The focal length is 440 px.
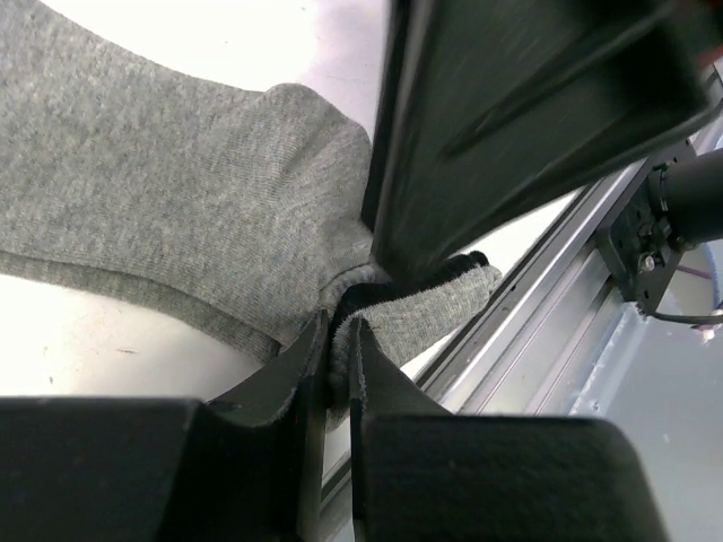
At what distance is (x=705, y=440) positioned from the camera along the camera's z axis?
316 mm

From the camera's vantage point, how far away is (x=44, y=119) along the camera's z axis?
0.431 feet

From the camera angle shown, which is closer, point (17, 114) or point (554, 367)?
point (17, 114)

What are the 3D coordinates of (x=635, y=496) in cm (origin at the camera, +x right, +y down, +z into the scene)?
(2.0, 1.6, 3.2)

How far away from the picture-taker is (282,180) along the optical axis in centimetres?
16.4

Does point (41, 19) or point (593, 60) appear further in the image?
point (41, 19)

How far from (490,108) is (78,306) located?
12.3 centimetres

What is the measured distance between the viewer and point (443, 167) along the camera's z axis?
9.9 centimetres

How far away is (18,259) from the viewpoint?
4.79 inches

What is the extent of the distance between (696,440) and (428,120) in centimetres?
34.3

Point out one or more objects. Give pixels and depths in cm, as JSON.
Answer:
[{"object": "aluminium edge rail", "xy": [531, 305], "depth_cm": 23.9}]

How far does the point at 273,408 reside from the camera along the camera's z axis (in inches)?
2.93

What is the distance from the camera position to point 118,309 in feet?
0.436

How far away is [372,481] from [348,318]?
0.109m

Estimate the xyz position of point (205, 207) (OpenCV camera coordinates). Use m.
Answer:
(-0.053, -0.023, 0.150)

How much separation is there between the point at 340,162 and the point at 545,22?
9.8 centimetres

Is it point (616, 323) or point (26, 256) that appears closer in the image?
point (26, 256)

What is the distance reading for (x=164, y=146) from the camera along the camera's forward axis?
0.149m
